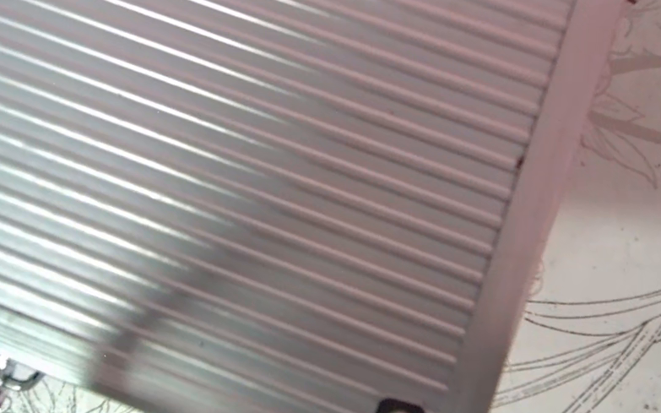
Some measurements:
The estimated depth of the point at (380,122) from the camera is 11cm.
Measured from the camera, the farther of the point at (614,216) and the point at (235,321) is the point at (614,216).
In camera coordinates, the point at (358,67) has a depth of 11cm.
